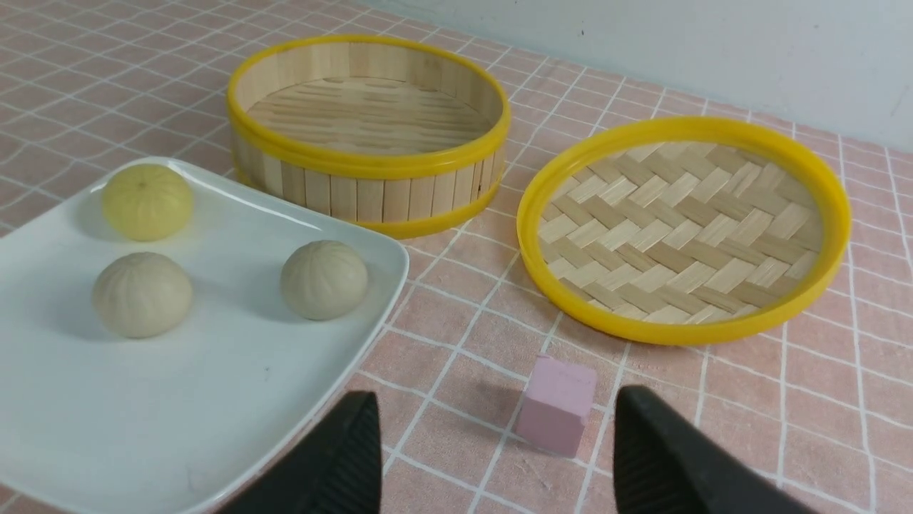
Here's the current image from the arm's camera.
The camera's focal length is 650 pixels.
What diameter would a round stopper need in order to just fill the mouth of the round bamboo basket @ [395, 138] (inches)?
8.4
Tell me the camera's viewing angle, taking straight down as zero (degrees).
52
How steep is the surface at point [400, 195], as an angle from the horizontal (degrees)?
88
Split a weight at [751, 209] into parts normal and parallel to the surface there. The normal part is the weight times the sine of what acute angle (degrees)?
57
